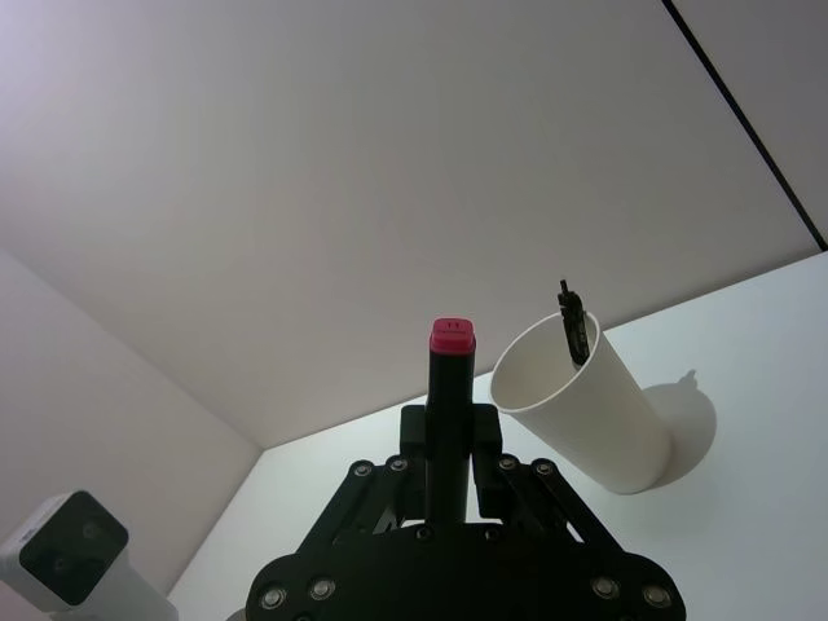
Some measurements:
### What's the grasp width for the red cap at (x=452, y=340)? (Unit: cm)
1.3 centimeters

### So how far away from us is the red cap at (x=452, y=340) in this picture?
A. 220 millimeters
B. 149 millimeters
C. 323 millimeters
B

